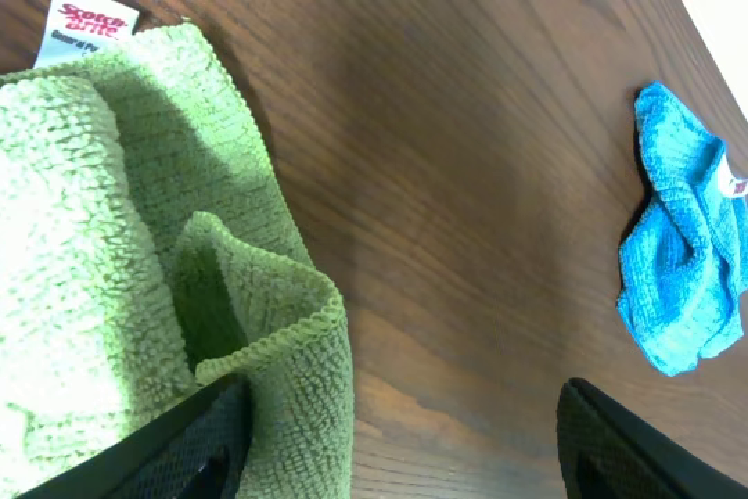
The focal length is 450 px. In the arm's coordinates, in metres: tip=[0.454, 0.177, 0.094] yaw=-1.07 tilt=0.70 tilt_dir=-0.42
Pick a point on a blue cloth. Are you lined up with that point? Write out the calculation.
Blue cloth: pixel (689, 258)
Where the gripper would land if lowered straight down: (257, 327)
Offset right in the picture ≈ 0.264 m
Offset up in the picture ≈ 0.023 m
Picture right, in the arm's axes = (cos(yaw), sin(yaw)) = (cos(-1.07), sin(-1.07)) = (0.480, -0.877)
Picture up, in the arm's axes = (-sin(yaw), cos(yaw)) = (0.877, 0.480)
Move = offset right × picture right + offset up × picture up = 0.264 × (0.480, -0.877) + 0.023 × (0.877, 0.480) = (0.147, -0.220) m
New position = tip + move = (0.454, 0.177) + (0.147, -0.220) = (0.601, -0.043) m
Distance to move = √(0.147² + (-0.220)²) = 0.265 m
Lined up (within 0.02 m)? 0.265 ≥ 0.02, so no
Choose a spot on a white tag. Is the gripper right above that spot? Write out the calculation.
White tag: pixel (734, 187)
Where the gripper would land if lowered straight down: (257, 327)
Offset right in the picture ≈ 0.314 m
Offset up in the picture ≈ 0.072 m
Picture right, in the arm's axes = (cos(yaw), sin(yaw)) = (cos(-1.07), sin(-1.07)) = (0.480, -0.877)
Picture up, in the arm's axes = (-sin(yaw), cos(yaw)) = (0.877, 0.480)
Move = offset right × picture right + offset up × picture up = 0.314 × (0.480, -0.877) + 0.072 × (0.877, 0.480) = (0.214, -0.241) m
New position = tip + move = (0.454, 0.177) + (0.214, -0.241) = (0.668, -0.064) m
Distance to move = √(0.214² + (-0.241)²) = 0.322 m
Lined up (within 0.02 m)? 0.322 ≥ 0.02, so no
